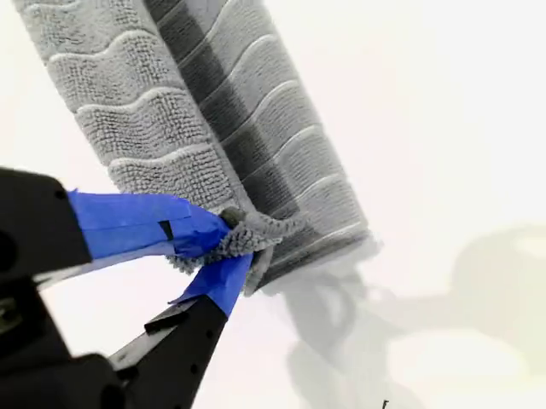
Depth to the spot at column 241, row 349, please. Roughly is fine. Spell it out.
Twenty-one centimetres
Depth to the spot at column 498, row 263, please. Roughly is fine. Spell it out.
Fifteen centimetres
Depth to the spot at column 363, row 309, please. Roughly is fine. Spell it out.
Seventeen centimetres
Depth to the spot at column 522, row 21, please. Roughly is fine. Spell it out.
Fifteen centimetres
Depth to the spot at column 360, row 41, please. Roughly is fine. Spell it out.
Seventeen centimetres
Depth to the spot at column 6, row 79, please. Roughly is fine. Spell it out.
Thirty centimetres
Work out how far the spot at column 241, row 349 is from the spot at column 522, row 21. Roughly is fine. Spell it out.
Nineteen centimetres
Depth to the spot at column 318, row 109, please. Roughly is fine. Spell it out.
Eighteen centimetres
